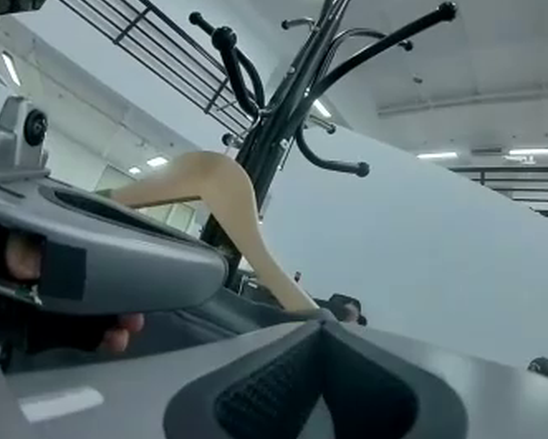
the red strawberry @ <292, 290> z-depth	Can't see any red strawberry.
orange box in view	No.
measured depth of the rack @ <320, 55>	31.6 cm.
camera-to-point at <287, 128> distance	28.5 cm.
